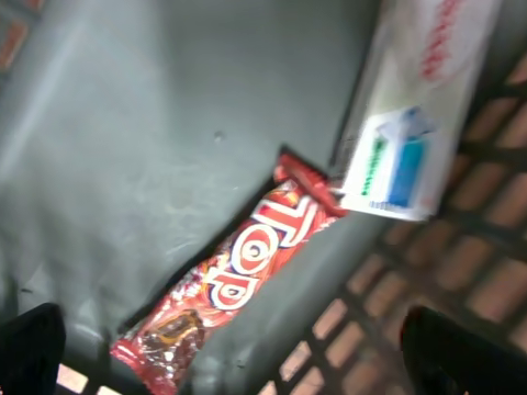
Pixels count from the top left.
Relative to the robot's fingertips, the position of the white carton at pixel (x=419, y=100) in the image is higher.
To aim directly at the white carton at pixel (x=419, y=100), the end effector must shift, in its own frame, up.
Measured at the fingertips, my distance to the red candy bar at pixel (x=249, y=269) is 11.6 cm.
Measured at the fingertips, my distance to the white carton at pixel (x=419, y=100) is 15.4 cm.
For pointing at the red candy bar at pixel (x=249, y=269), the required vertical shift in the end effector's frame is down.
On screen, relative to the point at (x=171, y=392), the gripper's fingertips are higher.
